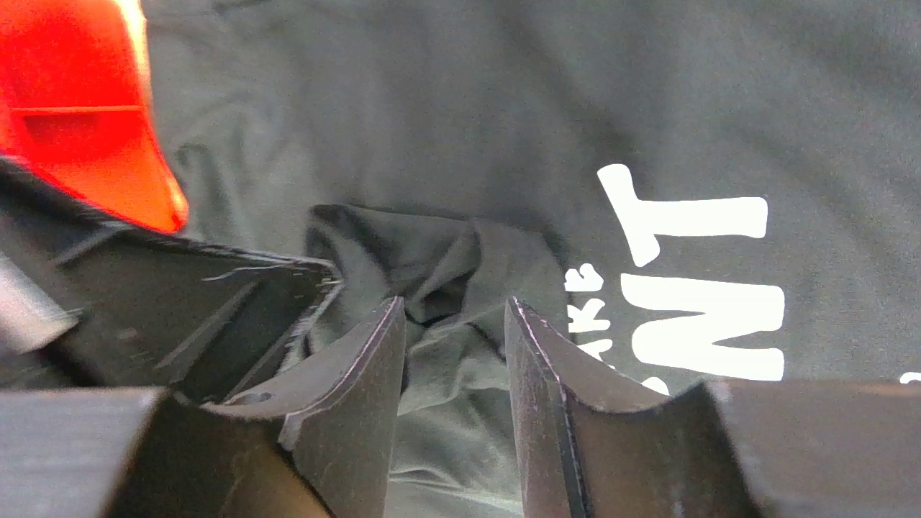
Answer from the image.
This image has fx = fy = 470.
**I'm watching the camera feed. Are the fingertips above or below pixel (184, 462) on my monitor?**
Above

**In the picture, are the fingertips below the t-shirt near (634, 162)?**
Yep

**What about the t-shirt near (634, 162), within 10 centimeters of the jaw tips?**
Yep

